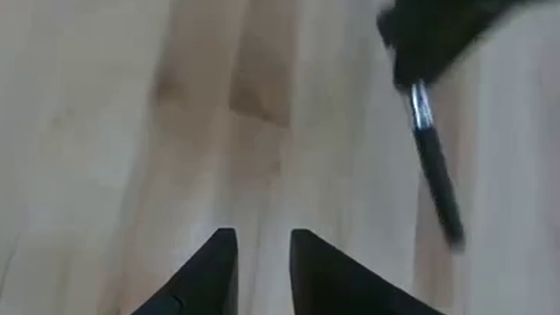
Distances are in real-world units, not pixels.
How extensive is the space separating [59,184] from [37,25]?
0.084 meters

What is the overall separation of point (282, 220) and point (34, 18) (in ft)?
0.559

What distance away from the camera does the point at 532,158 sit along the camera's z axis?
0.357m

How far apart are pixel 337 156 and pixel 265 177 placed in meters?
0.049

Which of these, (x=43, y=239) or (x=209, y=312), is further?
(x=43, y=239)

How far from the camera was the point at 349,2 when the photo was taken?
0.322 metres

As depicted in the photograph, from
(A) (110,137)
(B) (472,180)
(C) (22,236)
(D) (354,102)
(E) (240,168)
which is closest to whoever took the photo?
(C) (22,236)

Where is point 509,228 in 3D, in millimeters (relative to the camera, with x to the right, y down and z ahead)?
(149, 47, 334)

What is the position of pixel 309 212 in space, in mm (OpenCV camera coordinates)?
(16, 31, 276)

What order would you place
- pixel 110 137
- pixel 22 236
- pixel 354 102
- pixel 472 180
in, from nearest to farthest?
1. pixel 22 236
2. pixel 110 137
3. pixel 354 102
4. pixel 472 180

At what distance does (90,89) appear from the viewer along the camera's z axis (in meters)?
0.239

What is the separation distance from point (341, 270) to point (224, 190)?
0.178 m

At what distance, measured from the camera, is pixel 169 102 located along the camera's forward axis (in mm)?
256

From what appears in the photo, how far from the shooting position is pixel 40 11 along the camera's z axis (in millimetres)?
237

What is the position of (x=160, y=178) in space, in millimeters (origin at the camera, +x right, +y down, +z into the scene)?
(-62, 11, 245)

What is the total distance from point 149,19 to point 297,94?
9.6cm

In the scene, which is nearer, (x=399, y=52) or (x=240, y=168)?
(x=399, y=52)

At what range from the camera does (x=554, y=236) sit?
0.350 m

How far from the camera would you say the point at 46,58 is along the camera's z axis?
23.3 centimetres

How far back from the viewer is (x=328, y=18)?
1.022 feet

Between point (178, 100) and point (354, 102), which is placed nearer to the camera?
point (178, 100)

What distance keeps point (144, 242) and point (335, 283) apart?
17.5 centimetres

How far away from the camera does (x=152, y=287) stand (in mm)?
231
